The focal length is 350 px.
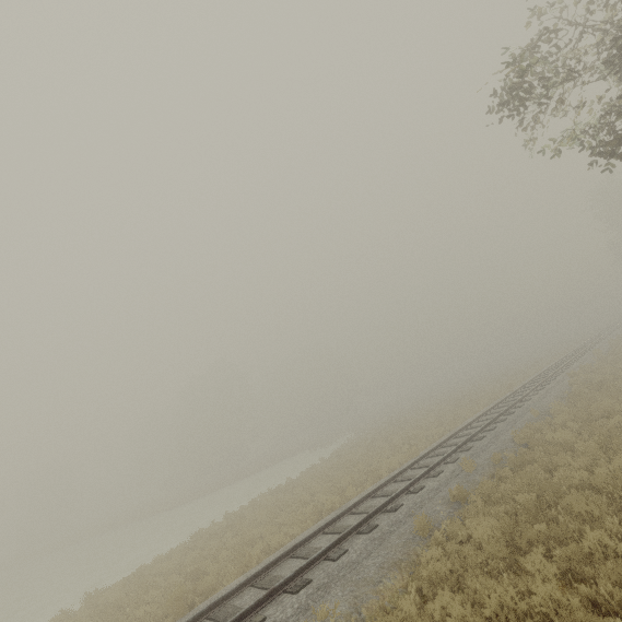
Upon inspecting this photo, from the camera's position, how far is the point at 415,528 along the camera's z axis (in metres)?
8.33

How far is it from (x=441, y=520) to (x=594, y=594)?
163 inches

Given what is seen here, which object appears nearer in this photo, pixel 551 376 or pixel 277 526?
pixel 277 526

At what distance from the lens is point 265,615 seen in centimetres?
716

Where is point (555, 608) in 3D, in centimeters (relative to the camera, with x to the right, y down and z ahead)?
(348, 423, 486)

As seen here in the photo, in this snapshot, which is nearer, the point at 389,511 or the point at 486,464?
the point at 389,511

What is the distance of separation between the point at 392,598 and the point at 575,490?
480 centimetres

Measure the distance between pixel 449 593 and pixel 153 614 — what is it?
935 centimetres

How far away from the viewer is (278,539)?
12.5 metres

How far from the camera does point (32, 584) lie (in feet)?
103

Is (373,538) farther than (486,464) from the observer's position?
No

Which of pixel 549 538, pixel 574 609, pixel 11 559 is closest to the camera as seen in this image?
pixel 574 609

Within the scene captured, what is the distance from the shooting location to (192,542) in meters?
18.4

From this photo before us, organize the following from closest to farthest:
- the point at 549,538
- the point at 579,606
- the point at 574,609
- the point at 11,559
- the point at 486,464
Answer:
the point at 574,609, the point at 579,606, the point at 549,538, the point at 486,464, the point at 11,559

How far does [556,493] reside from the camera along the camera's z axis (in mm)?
8646
